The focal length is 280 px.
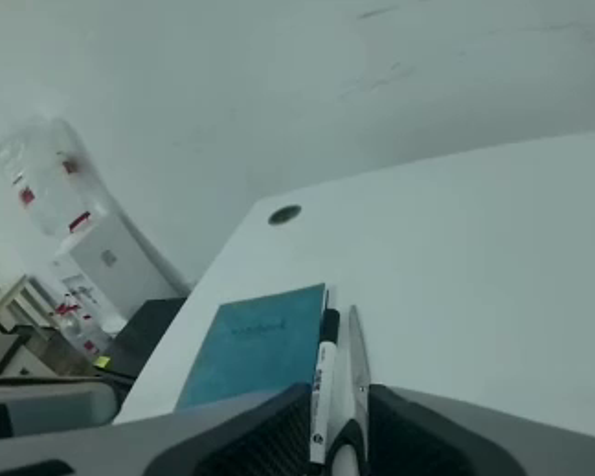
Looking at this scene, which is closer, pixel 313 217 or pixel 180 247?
pixel 313 217

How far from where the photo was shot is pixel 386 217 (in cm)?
39.4

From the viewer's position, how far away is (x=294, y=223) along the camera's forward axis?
49.3 cm

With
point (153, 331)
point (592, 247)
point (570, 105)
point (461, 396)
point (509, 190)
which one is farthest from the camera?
point (153, 331)

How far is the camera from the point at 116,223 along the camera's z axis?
1.114 meters

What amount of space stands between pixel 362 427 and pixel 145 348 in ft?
2.861

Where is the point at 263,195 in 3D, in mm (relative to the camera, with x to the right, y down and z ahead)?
(-111, -136, 895)

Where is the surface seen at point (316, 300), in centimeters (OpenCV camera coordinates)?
(2.0, 6.8, 29.4)

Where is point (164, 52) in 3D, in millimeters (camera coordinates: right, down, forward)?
(-403, -541, 708)

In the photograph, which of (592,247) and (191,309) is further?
(191,309)

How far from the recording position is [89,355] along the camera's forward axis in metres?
1.584

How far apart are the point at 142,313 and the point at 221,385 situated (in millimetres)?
967

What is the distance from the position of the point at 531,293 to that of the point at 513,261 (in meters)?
0.046

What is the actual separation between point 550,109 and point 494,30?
247 millimetres

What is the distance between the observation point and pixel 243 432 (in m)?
0.068

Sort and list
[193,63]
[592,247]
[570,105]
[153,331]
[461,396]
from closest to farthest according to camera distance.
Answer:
[461,396] < [592,247] < [570,105] < [193,63] < [153,331]

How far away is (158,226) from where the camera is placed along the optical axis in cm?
112.4

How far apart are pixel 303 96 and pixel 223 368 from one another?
66.5cm

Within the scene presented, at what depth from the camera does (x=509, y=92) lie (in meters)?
0.520

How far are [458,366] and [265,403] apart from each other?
0.553ft

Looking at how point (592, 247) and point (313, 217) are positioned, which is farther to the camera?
point (313, 217)

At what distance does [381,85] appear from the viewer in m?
0.619

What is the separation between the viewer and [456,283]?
247mm
